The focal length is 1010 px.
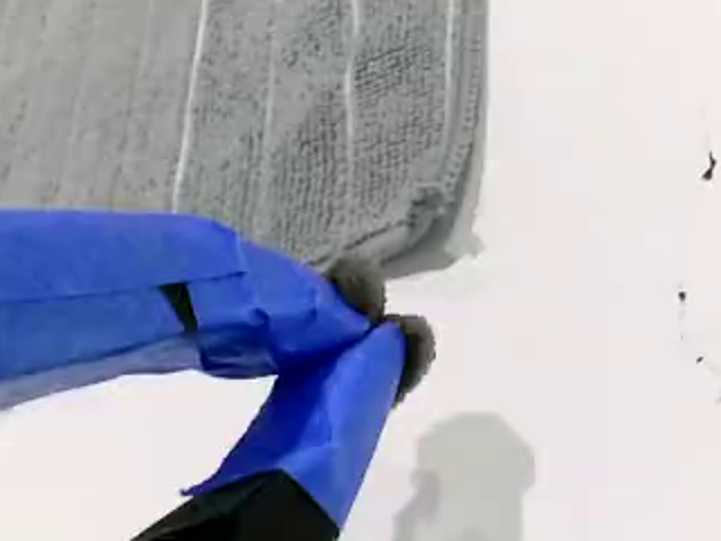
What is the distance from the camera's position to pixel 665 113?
15.7 cm

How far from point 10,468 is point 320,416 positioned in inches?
5.61

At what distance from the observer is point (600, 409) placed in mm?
147

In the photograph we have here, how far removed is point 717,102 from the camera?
151 mm

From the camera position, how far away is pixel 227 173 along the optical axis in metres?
0.224

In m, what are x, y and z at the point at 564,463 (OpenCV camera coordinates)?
(0.030, 0.028, 0.148)

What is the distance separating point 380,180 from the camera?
0.624ft

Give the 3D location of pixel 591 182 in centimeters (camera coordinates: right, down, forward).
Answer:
(3.7, -1.4, 16.2)

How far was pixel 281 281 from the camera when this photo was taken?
11.9cm

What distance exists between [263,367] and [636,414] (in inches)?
2.17

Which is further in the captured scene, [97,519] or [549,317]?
[97,519]

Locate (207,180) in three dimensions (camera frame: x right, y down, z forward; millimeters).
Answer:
(-33, -20, 227)

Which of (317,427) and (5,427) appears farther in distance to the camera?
(5,427)

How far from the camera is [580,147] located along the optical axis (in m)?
0.165

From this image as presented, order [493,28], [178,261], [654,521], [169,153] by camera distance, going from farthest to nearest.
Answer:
[169,153], [493,28], [654,521], [178,261]

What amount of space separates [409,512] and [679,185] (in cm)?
6.7

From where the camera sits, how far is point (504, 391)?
0.159 meters

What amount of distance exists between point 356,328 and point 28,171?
0.180 m

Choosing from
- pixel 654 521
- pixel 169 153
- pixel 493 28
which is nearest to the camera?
pixel 654 521

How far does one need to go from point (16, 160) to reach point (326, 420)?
0.661ft

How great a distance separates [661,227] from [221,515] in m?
0.083

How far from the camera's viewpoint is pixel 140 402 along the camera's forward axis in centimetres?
21.6

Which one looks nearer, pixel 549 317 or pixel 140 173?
pixel 549 317
